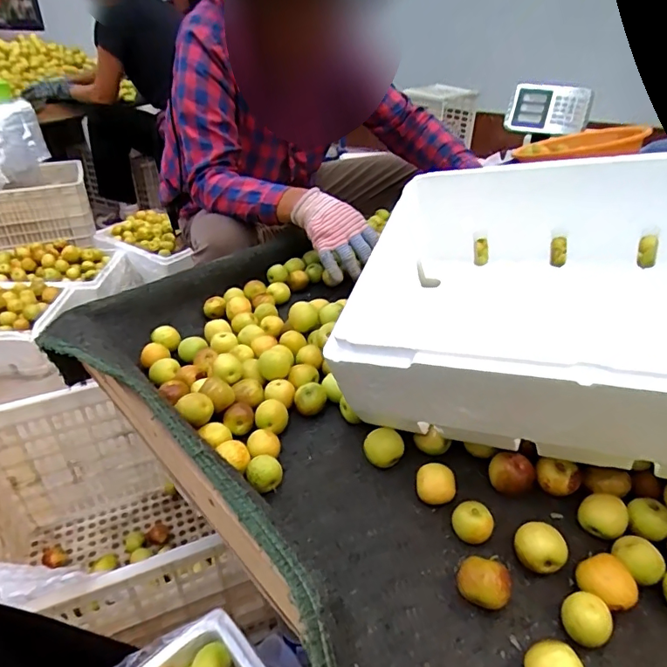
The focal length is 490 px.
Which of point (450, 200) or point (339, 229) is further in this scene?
point (339, 229)

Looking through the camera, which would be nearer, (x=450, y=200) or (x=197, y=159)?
(x=450, y=200)

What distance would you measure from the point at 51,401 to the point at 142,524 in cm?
27.4

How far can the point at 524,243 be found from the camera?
515 millimetres

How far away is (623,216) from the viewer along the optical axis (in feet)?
1.526

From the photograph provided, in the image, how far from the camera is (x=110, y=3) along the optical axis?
78.07 inches

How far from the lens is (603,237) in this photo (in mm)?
482

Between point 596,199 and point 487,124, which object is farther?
point 487,124

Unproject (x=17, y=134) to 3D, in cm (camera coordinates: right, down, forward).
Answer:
(-123.8, -78.2, 191.3)

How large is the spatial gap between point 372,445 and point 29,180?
1888 mm

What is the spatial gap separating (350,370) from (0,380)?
1.188m

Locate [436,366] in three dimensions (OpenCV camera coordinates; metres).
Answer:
(0.073, 0.023, 0.346)

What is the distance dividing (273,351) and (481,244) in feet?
0.843

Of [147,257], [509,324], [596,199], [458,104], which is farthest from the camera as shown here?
[458,104]

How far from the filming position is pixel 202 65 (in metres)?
0.770

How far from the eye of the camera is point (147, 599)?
575 mm

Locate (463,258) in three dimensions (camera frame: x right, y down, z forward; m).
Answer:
(0.145, -0.083, 0.544)

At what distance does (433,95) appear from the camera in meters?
1.939

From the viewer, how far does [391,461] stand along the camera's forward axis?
441 mm

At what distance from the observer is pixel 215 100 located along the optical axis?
789 mm

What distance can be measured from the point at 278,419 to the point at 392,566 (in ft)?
0.567

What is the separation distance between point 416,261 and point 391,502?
0.834 ft

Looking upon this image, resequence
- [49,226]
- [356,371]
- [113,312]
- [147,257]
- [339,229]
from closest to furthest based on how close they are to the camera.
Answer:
[356,371] → [113,312] → [339,229] → [147,257] → [49,226]
